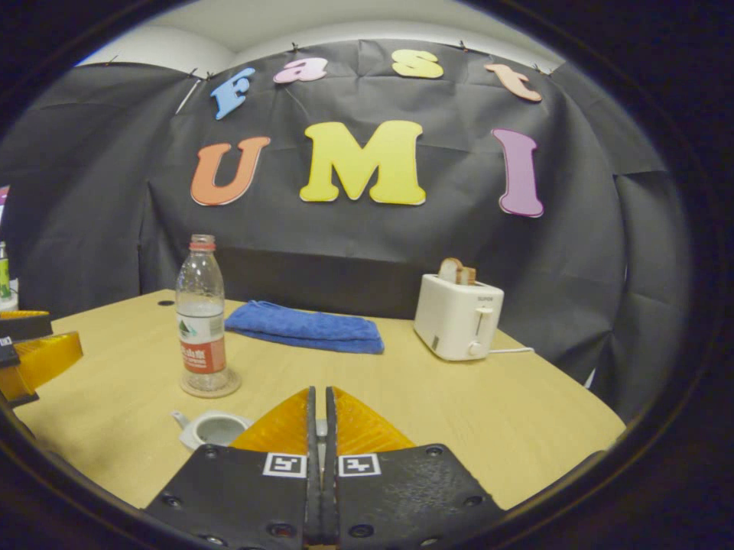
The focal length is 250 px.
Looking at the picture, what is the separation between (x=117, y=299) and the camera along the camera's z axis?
1.587 feet

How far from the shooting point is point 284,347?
1.452 ft

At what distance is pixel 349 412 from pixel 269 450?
0.167ft

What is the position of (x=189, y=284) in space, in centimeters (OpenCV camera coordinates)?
(-18.5, 1.1, 21.0)

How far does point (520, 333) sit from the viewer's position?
61.4 centimetres

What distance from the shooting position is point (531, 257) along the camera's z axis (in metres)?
0.58

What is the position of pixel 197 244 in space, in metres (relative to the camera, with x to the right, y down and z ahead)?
(-0.180, -0.040, 0.216)

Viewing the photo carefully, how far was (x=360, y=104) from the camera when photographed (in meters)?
0.60

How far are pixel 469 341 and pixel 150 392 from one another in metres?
0.54

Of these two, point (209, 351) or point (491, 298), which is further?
point (491, 298)

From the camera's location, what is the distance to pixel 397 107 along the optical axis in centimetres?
59.0

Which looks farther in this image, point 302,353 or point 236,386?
point 302,353

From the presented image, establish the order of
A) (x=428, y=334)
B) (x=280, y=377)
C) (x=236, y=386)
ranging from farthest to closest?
(x=428, y=334), (x=280, y=377), (x=236, y=386)

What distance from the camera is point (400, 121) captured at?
23.26 inches

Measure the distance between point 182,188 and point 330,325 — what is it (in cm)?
76.3

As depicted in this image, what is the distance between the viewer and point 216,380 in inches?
9.78

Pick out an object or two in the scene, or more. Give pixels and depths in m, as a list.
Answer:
- white toaster (459,317): 0.430 m
- folded blue towel (306,326): 0.492 m
- teapot (212,428): 0.136 m

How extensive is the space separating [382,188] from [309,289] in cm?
37.8
